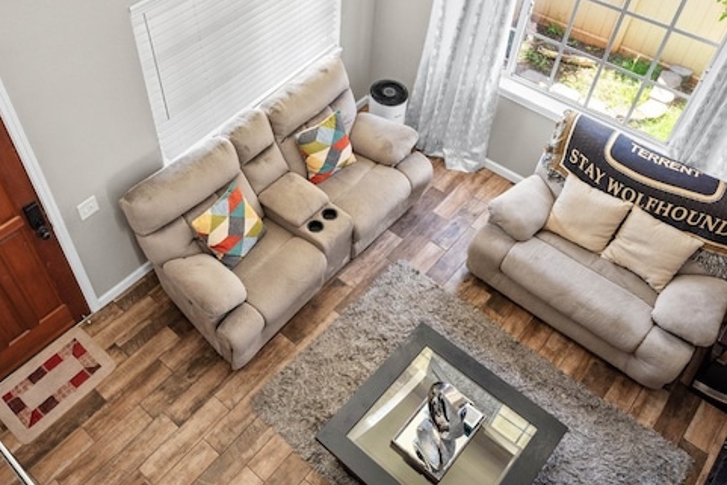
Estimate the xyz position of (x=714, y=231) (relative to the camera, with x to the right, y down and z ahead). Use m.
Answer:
(1.99, -0.06, 3.66)

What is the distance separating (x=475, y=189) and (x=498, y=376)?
1.84 m

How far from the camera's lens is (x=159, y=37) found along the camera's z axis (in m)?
3.23

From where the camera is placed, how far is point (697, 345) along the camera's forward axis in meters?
3.52

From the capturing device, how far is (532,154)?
472 cm

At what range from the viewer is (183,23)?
10.9 feet

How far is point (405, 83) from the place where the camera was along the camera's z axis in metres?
5.10

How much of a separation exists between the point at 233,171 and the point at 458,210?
5.96 ft

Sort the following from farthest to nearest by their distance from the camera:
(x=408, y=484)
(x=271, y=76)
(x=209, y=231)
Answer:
(x=271, y=76) → (x=209, y=231) → (x=408, y=484)

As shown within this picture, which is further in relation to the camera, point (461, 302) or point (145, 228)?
point (461, 302)

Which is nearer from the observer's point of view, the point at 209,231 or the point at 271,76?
the point at 209,231

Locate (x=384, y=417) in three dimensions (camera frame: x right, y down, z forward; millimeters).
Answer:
(106, 906, 3274)

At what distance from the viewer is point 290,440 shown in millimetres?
3460

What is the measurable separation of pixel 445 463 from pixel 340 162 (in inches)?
82.8

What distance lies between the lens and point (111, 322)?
3861mm

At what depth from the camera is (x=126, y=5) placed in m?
2.97

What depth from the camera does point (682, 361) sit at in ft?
11.6

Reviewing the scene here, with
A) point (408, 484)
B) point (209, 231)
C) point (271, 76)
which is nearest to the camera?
point (408, 484)

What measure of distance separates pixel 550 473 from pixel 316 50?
10.5 ft

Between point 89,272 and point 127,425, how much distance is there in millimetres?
930

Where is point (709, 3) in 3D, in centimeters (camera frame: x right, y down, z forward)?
(206, -143, 379)

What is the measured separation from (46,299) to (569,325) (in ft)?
10.2

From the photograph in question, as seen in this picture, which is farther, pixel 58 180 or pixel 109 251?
pixel 109 251
